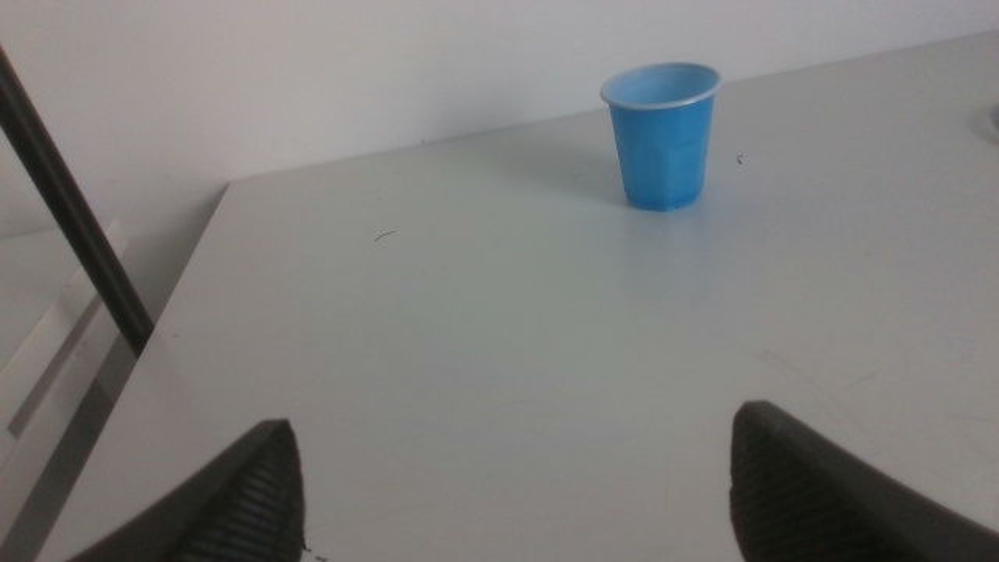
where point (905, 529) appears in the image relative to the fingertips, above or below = below
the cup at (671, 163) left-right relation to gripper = right
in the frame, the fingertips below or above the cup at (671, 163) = below
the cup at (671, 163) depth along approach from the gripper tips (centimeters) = 33.5
